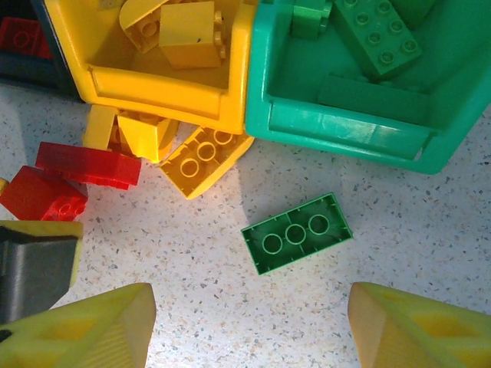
How much distance separates the camera from the yellow container located at (161, 92)? Roughly is fine. Don't use digits.
One hundred ninety-four millimetres
Move the jaws to point at the yellow container located at (161, 92): how far each way? Roughly is fine. Don't use digits.
Fifty-seven millimetres left and forty-one millimetres up
L/R offset to the green lego located at (298, 232) from the tips? Roughly is fine. Don't use digits.
Thirty-one millimetres right
I want to know how far the green lego located at (298, 232) is from the camera. Roughly is fine. Don't use digits.
One hundred ninety-four millimetres
